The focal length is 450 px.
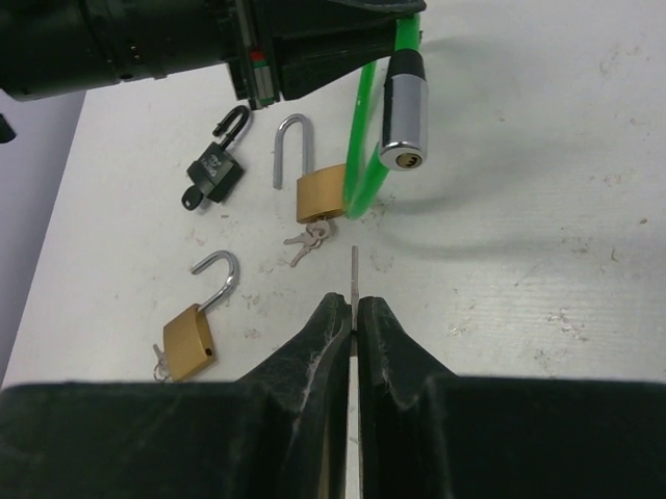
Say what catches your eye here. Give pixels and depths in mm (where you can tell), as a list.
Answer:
- black padlock (212,172): 501 mm
- key (354,272)
- cylinder (404,109): 200 mm
- counter (602,208): 298 mm

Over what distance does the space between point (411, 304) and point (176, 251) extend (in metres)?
0.309

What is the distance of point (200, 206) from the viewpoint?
0.538 metres

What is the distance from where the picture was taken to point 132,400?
0.112 ft

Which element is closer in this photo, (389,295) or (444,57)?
(389,295)

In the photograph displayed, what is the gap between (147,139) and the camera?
63.8 cm

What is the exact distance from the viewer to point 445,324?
34.0 cm

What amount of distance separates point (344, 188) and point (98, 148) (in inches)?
19.38

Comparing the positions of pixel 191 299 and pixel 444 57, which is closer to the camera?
pixel 444 57

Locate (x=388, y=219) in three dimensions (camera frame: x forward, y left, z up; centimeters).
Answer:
(39.2, -4.9, 2.6)

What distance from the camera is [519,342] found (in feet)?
1.009

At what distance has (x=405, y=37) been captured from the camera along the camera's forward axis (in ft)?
0.728

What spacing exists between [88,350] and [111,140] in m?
0.307

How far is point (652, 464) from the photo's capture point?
2.9cm

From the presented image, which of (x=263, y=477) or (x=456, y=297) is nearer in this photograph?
(x=263, y=477)

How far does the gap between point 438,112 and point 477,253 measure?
0.437 feet

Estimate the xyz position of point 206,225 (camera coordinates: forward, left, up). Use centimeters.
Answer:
(52.3, 14.2, 2.8)

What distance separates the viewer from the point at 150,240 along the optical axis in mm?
575
